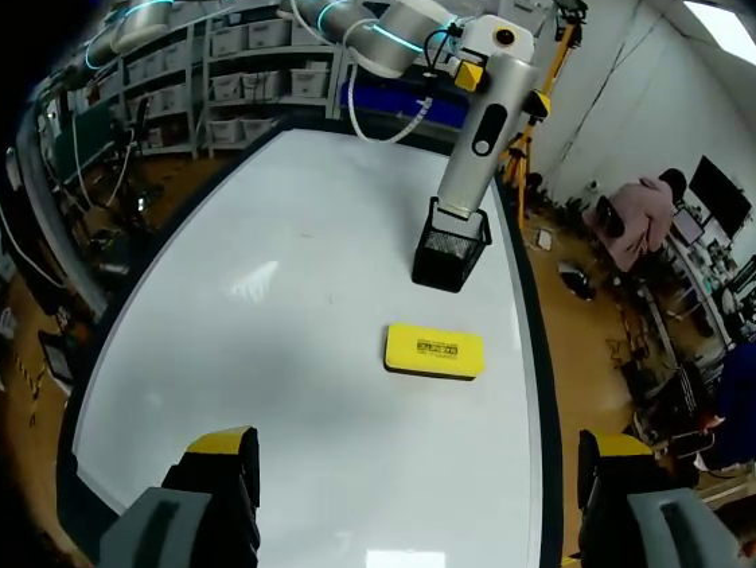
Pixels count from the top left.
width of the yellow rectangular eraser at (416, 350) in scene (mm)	51
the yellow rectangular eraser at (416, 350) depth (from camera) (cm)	30
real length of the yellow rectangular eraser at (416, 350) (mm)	108
